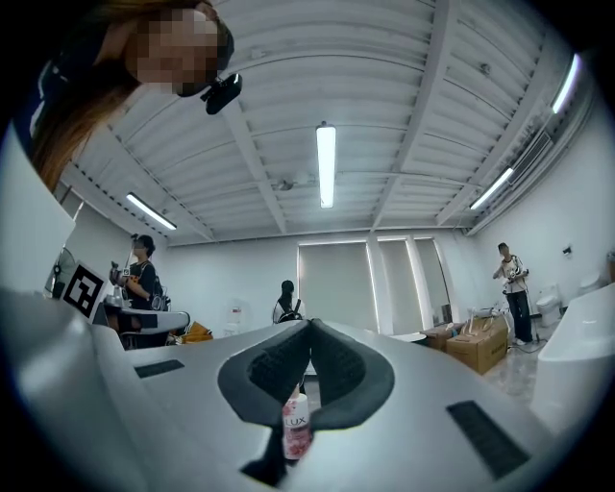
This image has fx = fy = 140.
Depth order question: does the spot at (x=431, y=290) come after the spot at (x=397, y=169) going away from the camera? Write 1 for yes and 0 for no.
1
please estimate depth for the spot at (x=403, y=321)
3.05 meters
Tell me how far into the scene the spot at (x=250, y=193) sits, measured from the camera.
2.72 meters
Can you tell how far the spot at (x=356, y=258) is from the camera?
3.81 meters
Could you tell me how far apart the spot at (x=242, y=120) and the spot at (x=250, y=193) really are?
1.45 meters
